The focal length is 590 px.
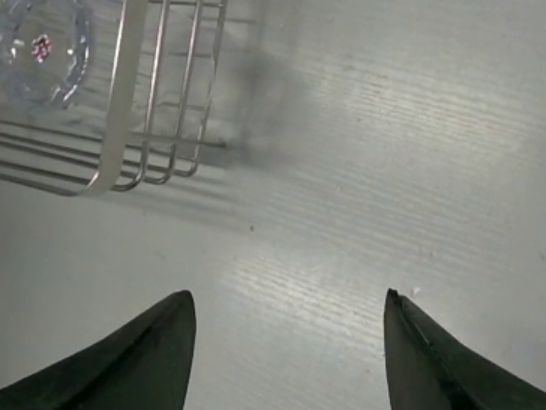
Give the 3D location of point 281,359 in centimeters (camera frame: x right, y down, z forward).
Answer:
(0.5, 9.3, 35.2)

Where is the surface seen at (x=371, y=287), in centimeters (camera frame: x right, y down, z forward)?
(5.4, 4.6, 32.2)

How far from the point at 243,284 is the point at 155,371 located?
253 millimetres

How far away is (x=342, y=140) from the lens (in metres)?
0.33

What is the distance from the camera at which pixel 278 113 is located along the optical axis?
0.35 metres

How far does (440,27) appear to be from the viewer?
30.2cm

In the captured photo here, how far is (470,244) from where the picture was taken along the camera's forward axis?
29.4cm

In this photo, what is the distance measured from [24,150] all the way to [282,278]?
25.0cm

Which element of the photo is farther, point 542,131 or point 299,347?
point 299,347

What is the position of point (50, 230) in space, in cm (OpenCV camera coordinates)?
(-17.0, 2.0, 46.1)

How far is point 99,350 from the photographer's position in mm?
105

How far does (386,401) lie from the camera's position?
0.32 meters

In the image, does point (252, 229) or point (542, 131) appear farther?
point (252, 229)

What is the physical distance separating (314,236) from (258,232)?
0.04 m

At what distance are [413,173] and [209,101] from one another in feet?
0.47

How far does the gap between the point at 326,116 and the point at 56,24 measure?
146 mm

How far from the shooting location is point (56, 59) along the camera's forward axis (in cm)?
29.0

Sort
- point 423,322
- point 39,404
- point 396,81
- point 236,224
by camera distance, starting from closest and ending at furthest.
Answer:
point 39,404 → point 423,322 → point 396,81 → point 236,224

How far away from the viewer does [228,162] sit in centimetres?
37.3

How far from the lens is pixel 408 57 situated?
1.022 feet

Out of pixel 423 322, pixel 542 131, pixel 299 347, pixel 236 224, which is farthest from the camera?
pixel 236 224

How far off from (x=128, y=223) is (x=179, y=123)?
0.08m

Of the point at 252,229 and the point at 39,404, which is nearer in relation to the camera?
the point at 39,404
